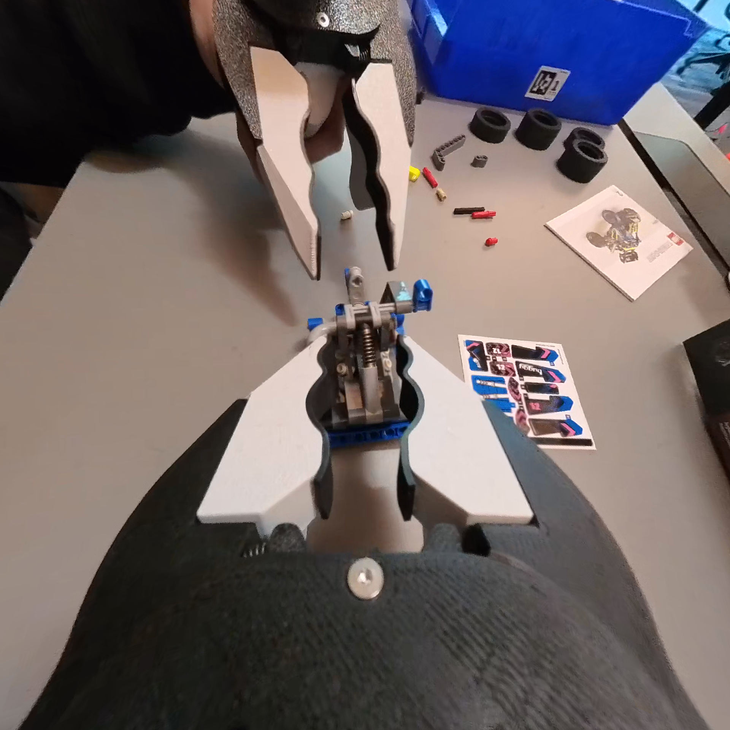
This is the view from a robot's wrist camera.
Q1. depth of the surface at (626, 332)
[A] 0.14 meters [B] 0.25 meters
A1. [B]

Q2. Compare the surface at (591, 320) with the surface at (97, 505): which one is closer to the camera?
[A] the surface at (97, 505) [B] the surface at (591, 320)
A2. [A]

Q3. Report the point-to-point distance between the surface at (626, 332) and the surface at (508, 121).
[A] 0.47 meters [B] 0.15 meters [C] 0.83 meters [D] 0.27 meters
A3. [D]

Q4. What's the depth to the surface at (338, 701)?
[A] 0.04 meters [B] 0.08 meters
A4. [A]

